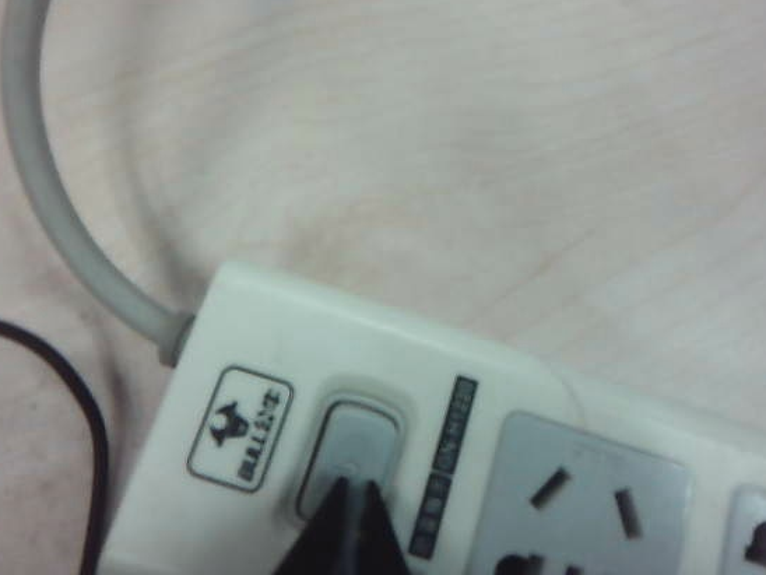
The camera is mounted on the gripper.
* **fingertip-to-power strip distance:** 3 centimeters
